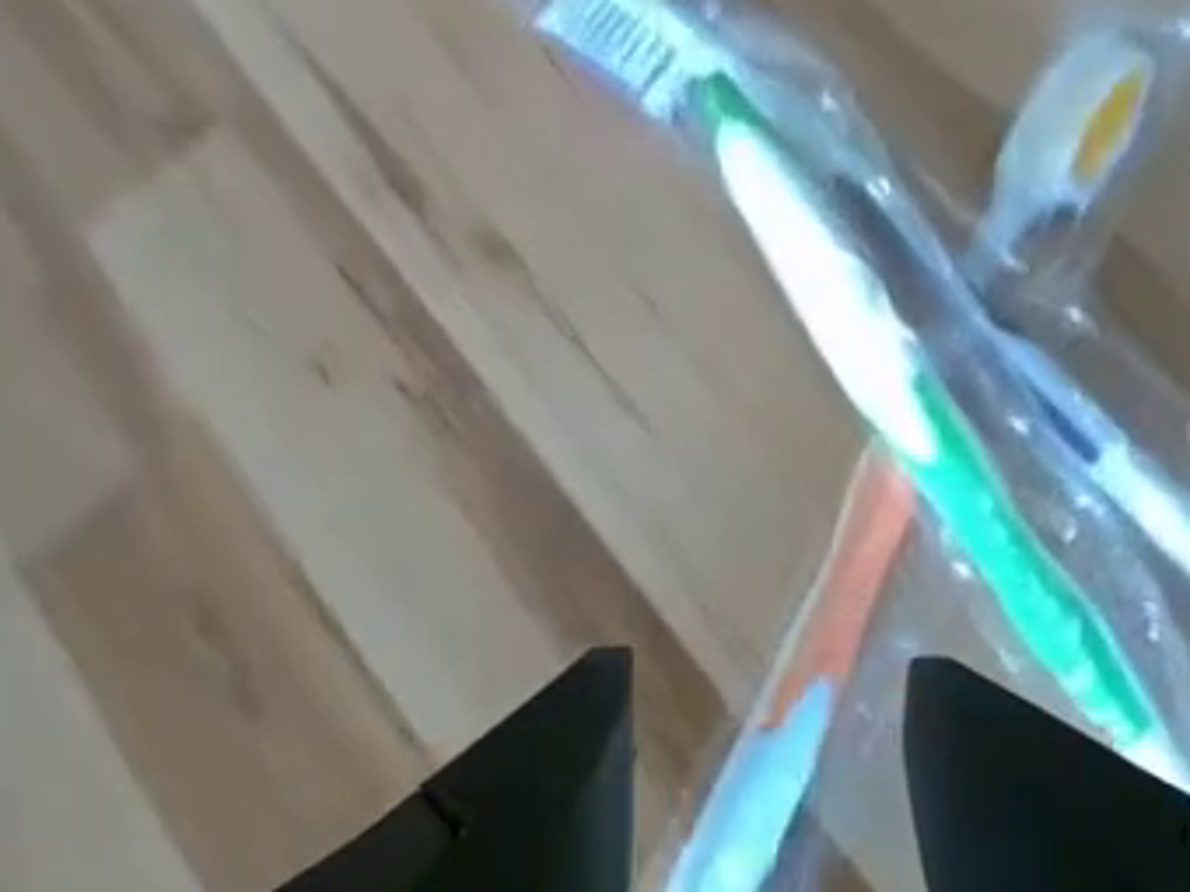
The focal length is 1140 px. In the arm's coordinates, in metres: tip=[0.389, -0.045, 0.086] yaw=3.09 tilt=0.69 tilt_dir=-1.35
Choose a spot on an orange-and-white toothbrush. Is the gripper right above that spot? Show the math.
Orange-and-white toothbrush: pixel (778, 739)
Going straight down, the gripper lands at: (843, 790)
Error right in the image ≈ -0.009 m
Error up in the image ≈ 0.008 m
Image right, in the arm's axes = (cos(yaw), sin(yaw)) = (cos(3.09), sin(3.09)) = (-0.999, 0.052)
Image up, in the arm's axes = (-sin(yaw), cos(yaw)) = (-0.052, -0.999)
Move = error right × image right + error up × image up = -0.009 × (-0.999, 0.052) + 0.008 × (-0.052, -0.999) = (0.009, -0.008) m
Goal = tip + move = (0.389, -0.045) + (0.009, -0.008) = (0.398, -0.053) m
Distance to move = √(0.009² + (-0.008)²) = 0.012 m
Lined up (within 0.02 m)? 0.012 < 0.02, so yes
